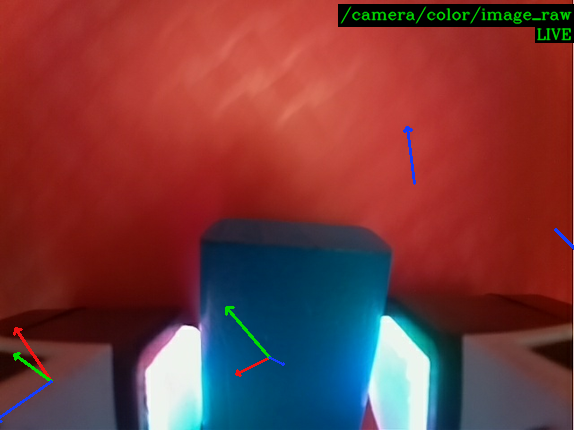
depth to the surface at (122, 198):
7 centimeters
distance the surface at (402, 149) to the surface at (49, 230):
9 centimeters
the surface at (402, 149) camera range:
7 centimeters
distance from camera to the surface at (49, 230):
7 centimeters
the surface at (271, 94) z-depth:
7 centimeters
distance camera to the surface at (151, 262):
7 centimeters
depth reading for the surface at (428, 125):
7 centimeters
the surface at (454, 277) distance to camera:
8 centimeters
